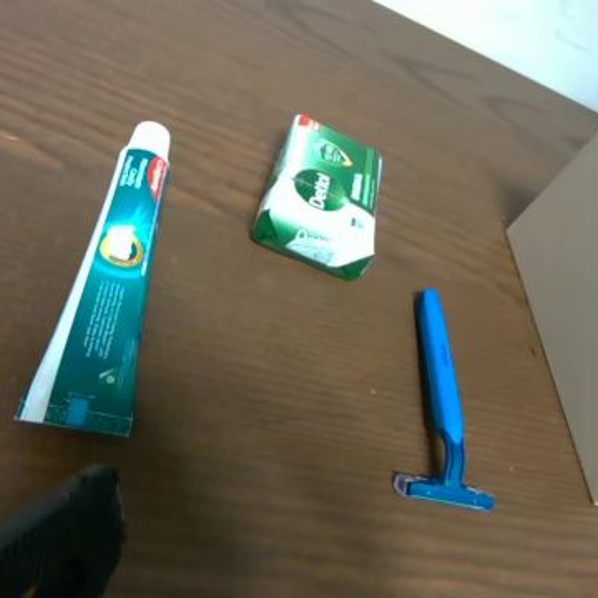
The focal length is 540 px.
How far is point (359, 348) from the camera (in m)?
0.256
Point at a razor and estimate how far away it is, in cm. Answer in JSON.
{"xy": [442, 489], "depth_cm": 21.7}
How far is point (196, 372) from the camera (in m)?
0.211
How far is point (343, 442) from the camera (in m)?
0.222
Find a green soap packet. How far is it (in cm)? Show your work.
Pixel: (314, 225)
Endpoints: (273, 176), (374, 217)
Span in the image = √((374 − 273)² + (217 − 176)²) = 109 px
True span ≈ 5.4 cm
Distance from the camera = focal length × true span / span in the image = 540 × 5.4 / 109 = 26.8 cm
